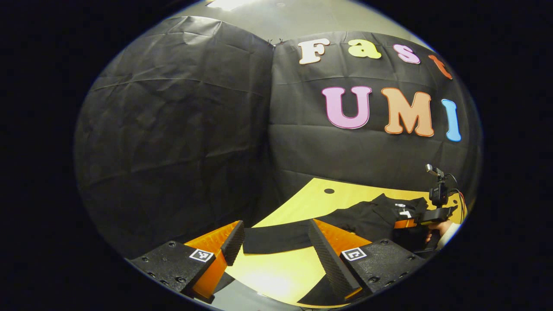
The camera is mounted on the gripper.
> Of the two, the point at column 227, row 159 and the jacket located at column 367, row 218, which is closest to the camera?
I'd say the jacket located at column 367, row 218.
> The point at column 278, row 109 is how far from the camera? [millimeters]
I'd say 943 mm.
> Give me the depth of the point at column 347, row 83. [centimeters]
Somewhere near 63.0 cm.
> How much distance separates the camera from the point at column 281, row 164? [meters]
Roughly 0.983 m.
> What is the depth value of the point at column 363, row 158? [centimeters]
Its depth is about 65.8 cm.
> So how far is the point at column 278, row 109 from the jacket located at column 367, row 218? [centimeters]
Around 91.7 cm.
